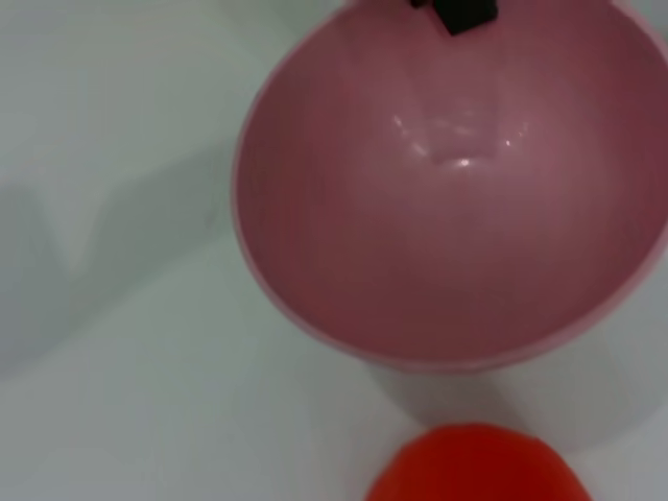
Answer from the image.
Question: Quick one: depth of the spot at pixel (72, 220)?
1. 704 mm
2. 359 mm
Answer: 2. 359 mm

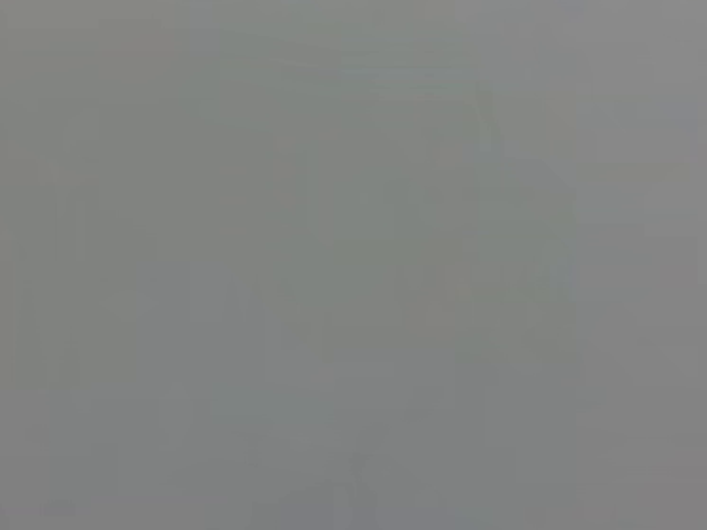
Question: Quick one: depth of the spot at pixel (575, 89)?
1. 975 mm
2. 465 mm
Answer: 2. 465 mm

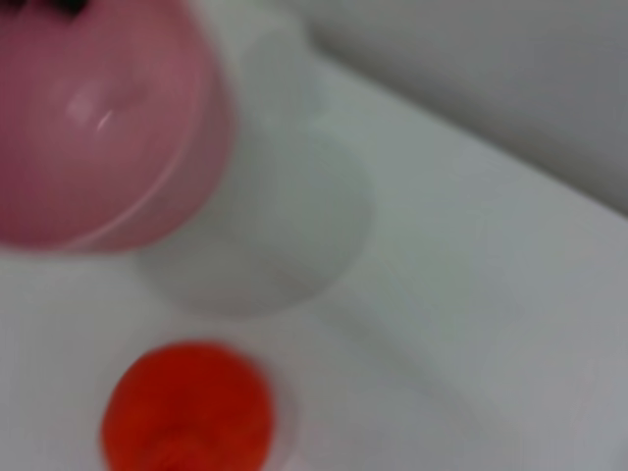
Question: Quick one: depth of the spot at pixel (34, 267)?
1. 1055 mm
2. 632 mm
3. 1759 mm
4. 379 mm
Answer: 4. 379 mm

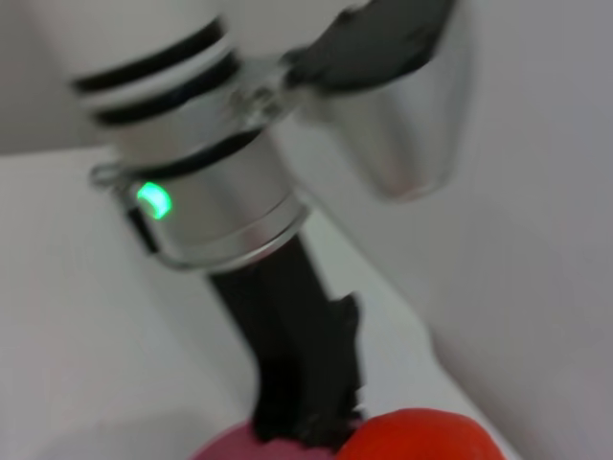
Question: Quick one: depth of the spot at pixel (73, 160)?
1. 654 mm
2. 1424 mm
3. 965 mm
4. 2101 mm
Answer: 1. 654 mm

